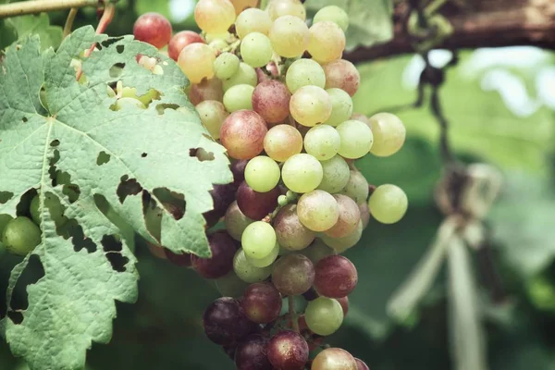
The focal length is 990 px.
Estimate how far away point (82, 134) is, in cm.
37.1
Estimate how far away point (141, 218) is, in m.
0.361
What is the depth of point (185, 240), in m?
0.350
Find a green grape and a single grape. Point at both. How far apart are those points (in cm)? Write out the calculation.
Green grape: at (387, 134), depth ≈ 39.1 cm
Single grape: at (226, 321), depth ≈ 36.3 cm
Gap across the image ≈ 9.3 cm
Depth gap = 39.1 − 36.3 = 2.8 cm
Distance = √(gap across the image² + depth gap²) = √(9.3² + 2.8²) = 9.7 cm
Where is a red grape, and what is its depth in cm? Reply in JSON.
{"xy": [335, 277], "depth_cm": 35.9}
